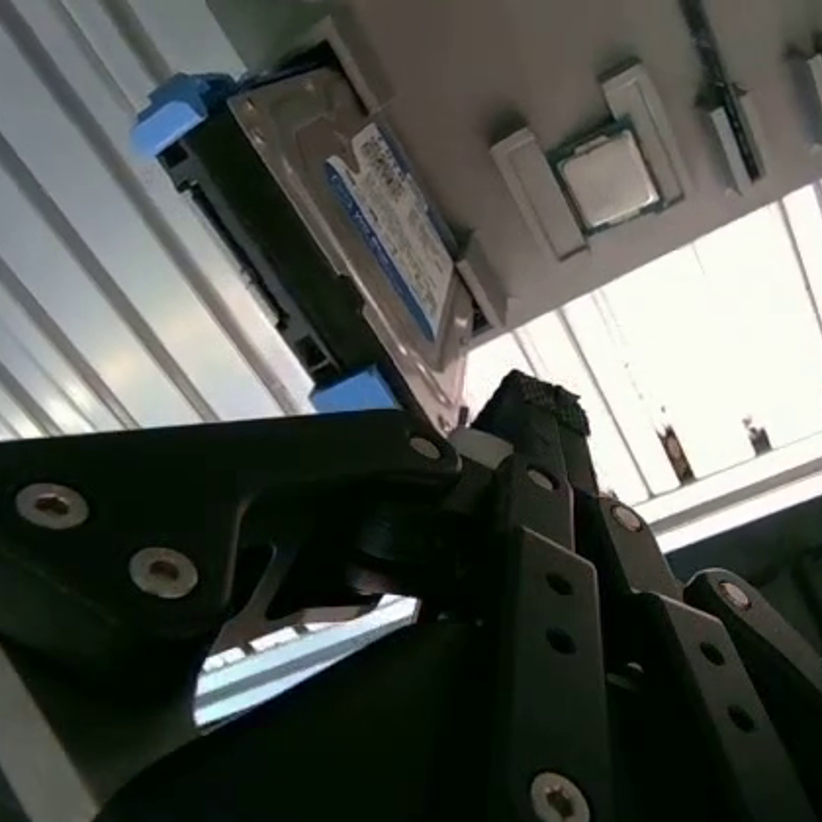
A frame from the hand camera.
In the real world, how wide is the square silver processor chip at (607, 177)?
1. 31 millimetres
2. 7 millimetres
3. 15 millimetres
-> 1.
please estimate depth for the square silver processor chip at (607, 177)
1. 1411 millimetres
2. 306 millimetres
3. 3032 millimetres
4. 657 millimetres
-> 2.
